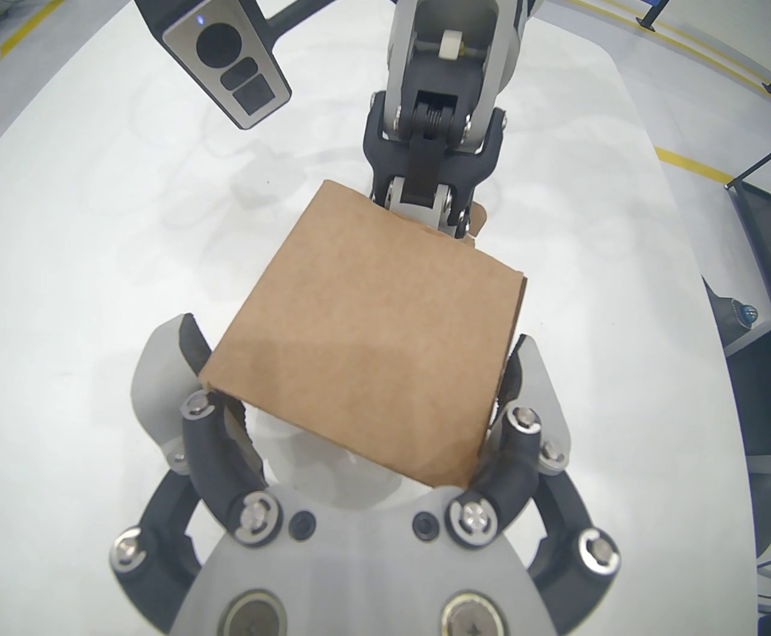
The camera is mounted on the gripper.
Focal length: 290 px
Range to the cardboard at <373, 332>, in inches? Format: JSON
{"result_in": 3.7}
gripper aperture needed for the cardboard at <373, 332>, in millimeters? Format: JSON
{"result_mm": 86}
